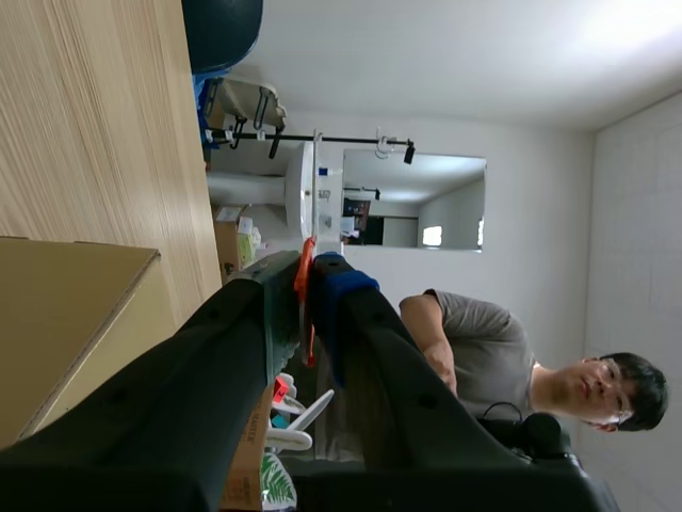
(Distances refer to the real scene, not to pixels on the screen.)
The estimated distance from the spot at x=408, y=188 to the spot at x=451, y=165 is 1.0 feet.
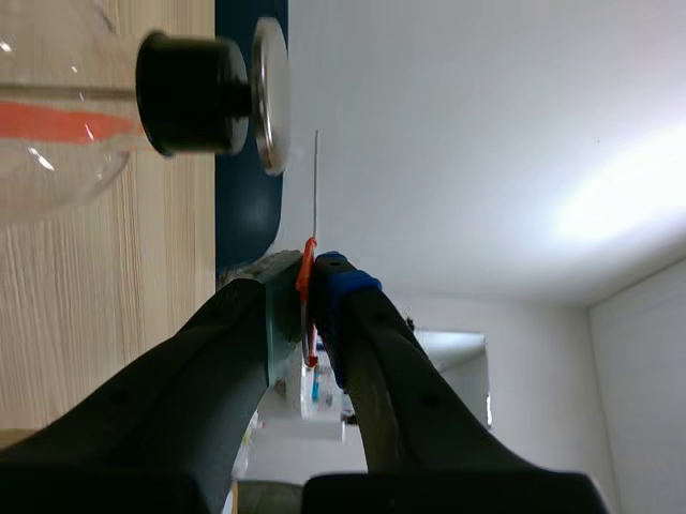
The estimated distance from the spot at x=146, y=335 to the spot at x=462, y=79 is 3.5 feet.
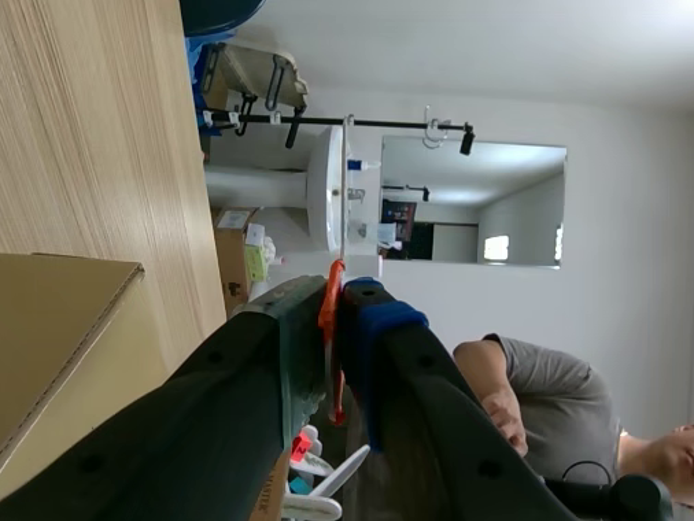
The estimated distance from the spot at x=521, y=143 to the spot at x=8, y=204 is 8.1 feet.
